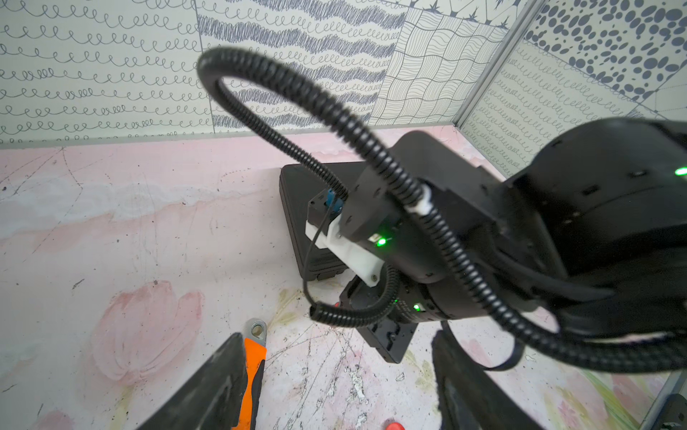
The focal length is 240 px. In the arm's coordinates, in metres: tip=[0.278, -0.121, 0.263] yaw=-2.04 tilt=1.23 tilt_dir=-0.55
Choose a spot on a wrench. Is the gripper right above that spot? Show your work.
Wrench: pixel (254, 372)
Spot straight below the gripper: (290, 413)
Gap right in the picture ≈ -0.046 m
Gap up in the picture ≈ 0.033 m
Picture right, in the arm's axes = (cos(yaw), sin(yaw)) = (cos(-2.04), sin(-2.04)) = (-0.452, -0.892)
Picture up, in the arm's axes = (-sin(yaw), cos(yaw)) = (0.892, -0.452)
Move = gap right · picture right + gap up · picture up = -0.046 · (-0.452, -0.892) + 0.033 · (0.892, -0.452) = (0.050, 0.026) m
New position = tip + move = (0.278, -0.121) + (0.050, 0.026) = (0.328, -0.095) m
Distance to move = √(0.050² + 0.026²) = 0.056 m
Lined up (within 0.02 m)? 0.056 ≥ 0.02, so no
